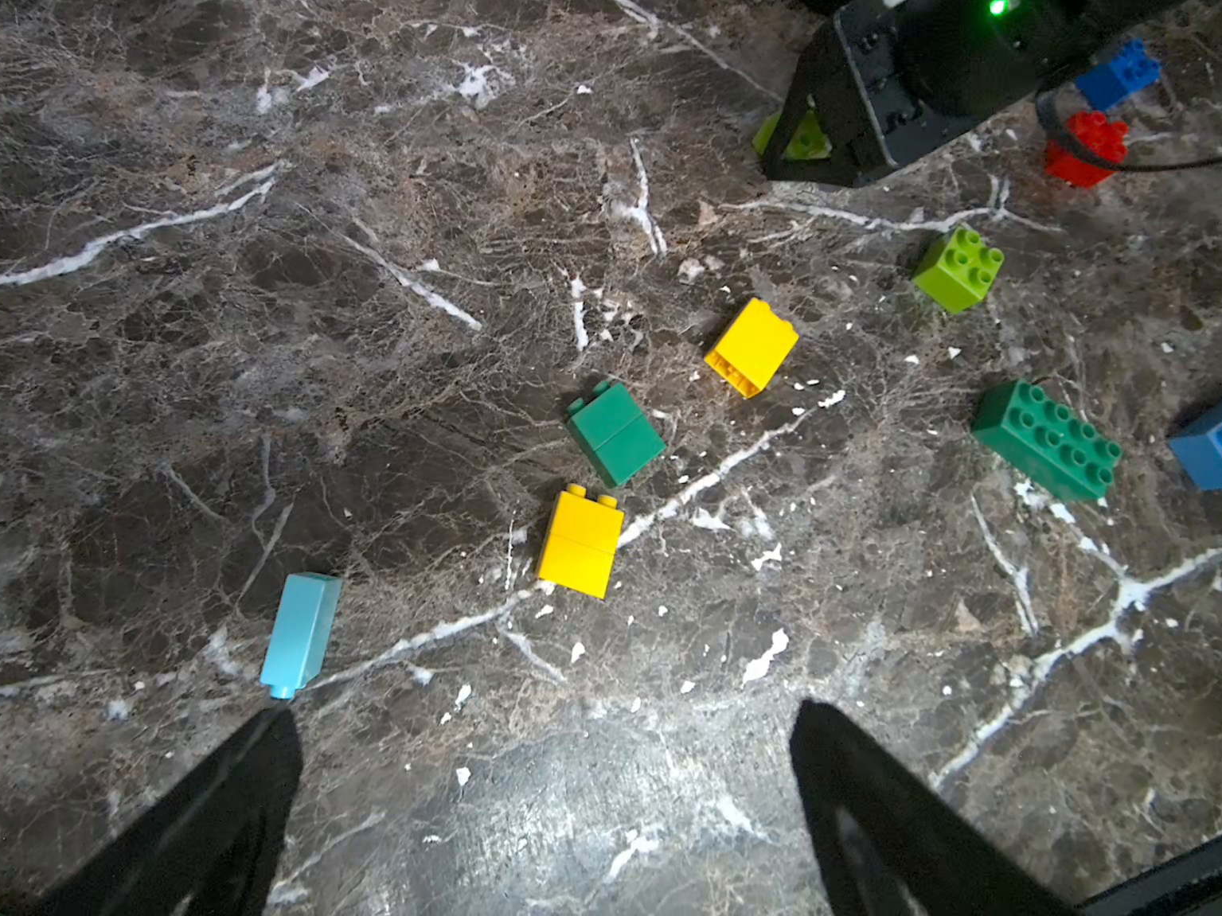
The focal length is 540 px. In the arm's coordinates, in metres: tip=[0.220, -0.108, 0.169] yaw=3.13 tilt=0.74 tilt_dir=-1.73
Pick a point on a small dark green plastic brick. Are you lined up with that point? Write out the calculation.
Small dark green plastic brick: pixel (1025, 426)
Spot straight below the gripper: (491, 636)
Error right in the image ≈ 0.279 m
Error up in the image ≈ 0.095 m
Image right, in the arm's axes = (cos(yaw), sin(yaw)) = (cos(3.13), sin(3.13)) = (-1.000, 0.012)
Image up, in the arm's axes = (-sin(yaw), cos(yaw)) = (-0.012, -1.000)
Move = error right × image right + error up × image up = 0.279 × (-1.000, 0.012) + 0.095 × (-0.012, -1.000) = (-0.280, -0.092) m
Goal = tip + move = (0.220, -0.108) + (-0.280, -0.092) = (-0.060, -0.200) m
Length of the move = √((-0.280)² + (-0.092)²) = 0.295 m
Lined up (within 0.02 m)? 0.295 ≥ 0.02, so no
